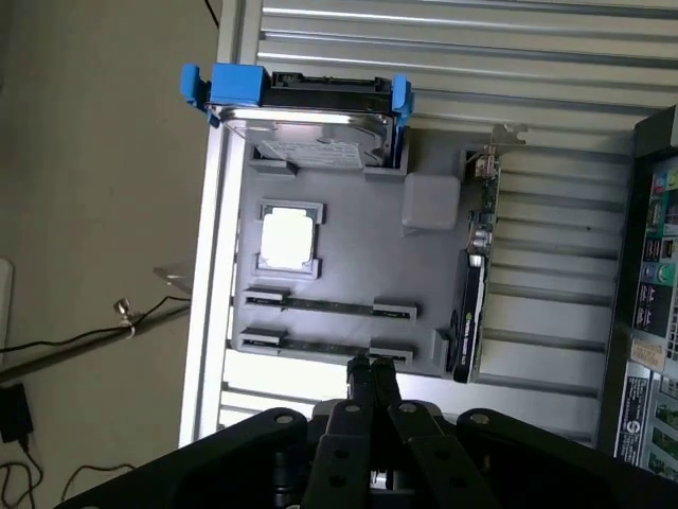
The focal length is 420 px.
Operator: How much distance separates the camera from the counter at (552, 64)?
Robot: About 34.5 cm.
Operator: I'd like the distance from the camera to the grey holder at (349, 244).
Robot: About 35.8 cm.
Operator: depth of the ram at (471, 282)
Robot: About 27.8 cm.
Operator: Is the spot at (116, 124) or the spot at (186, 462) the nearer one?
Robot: The spot at (186, 462).
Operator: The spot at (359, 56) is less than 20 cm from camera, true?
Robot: Nope.
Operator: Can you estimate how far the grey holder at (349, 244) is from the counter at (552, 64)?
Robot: About 22.7 cm.
